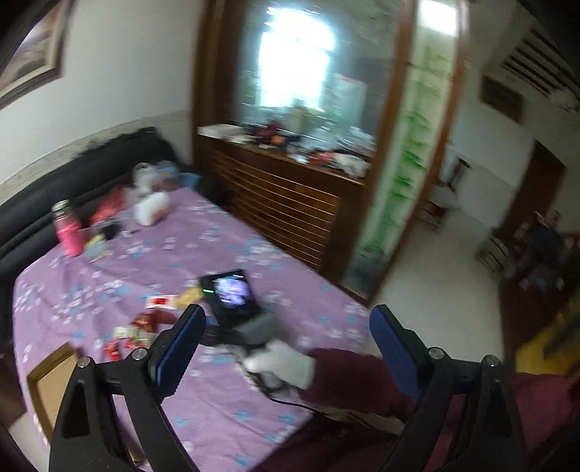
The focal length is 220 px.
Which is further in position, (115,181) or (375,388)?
(115,181)

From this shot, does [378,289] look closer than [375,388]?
No

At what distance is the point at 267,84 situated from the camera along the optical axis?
4.155ft

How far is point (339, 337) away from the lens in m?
0.46

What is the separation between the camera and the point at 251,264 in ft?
1.97

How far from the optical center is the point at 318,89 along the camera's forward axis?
3.648ft

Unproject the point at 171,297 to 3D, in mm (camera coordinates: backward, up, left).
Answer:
(-468, -126, 277)

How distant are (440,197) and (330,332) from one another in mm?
2464

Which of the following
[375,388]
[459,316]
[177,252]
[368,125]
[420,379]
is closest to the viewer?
[420,379]

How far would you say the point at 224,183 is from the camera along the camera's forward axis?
4.882 ft

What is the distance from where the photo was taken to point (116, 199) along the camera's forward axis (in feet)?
3.27

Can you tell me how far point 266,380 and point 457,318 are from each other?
6.027ft

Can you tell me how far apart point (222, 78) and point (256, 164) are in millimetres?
785

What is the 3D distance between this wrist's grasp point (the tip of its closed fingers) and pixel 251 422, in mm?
327

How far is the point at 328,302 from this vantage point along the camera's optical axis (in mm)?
535

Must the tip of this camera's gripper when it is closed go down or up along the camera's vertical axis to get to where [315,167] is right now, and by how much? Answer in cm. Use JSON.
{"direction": "up", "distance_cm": 41.1}

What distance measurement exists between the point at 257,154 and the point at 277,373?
1.14 metres

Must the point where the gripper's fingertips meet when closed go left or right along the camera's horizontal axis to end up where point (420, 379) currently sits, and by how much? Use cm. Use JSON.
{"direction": "right", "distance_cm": 5.3}

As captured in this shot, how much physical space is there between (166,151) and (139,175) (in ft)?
1.51

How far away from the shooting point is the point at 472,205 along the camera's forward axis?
2.65 metres

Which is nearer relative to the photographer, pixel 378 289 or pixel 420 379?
pixel 420 379

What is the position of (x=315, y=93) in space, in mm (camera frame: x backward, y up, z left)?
(-1136, 918, -168)

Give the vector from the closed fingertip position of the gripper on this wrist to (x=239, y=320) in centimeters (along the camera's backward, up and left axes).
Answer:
(-16.6, -7.2, 6.8)

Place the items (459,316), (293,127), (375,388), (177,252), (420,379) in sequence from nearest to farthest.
(420,379) < (375,388) < (177,252) < (293,127) < (459,316)

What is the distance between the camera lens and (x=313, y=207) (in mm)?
1152

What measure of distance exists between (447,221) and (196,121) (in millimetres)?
3358

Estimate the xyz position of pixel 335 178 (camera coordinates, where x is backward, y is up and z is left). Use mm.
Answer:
(-1010, 313, -222)
